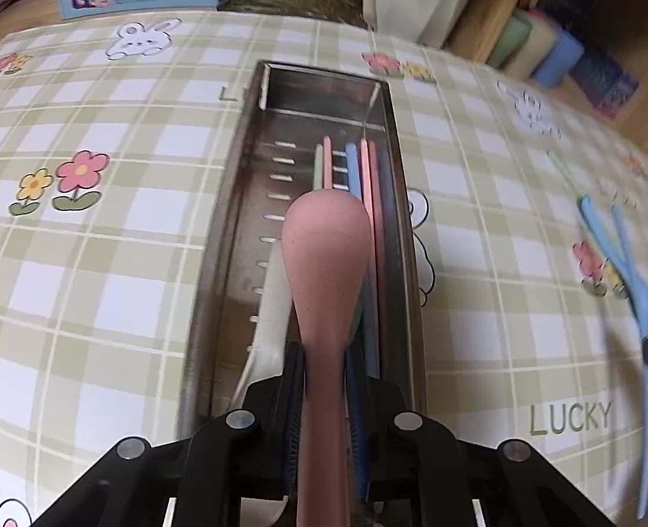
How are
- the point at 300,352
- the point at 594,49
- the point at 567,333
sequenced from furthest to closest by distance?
the point at 594,49 > the point at 567,333 > the point at 300,352

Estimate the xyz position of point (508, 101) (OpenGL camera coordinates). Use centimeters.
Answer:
(21.9, 19.1, -35.6)

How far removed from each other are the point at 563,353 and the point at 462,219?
12.1cm

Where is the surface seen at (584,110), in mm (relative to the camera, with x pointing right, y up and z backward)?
(476, 278, -486)

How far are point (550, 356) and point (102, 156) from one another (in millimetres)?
336

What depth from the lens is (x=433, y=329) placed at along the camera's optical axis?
195mm

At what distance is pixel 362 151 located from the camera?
9.59 inches

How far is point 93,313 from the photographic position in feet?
0.528

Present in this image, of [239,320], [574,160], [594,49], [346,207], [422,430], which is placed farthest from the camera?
[594,49]

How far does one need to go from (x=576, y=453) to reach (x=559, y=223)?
0.193 metres

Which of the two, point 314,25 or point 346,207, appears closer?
point 346,207

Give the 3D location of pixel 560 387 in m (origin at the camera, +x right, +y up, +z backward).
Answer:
(0.158, -0.083, -0.192)

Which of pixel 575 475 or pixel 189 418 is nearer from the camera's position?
pixel 189 418

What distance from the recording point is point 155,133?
0.226 metres

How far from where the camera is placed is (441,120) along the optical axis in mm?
297

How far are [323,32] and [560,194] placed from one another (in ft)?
0.998

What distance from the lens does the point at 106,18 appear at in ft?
1.011

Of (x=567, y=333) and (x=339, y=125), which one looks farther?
(x=339, y=125)

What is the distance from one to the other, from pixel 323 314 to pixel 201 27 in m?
0.357

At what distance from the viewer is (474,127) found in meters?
0.306

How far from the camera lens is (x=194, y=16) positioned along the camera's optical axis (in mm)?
327

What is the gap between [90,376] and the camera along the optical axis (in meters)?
0.145

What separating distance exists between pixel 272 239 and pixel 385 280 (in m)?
0.067
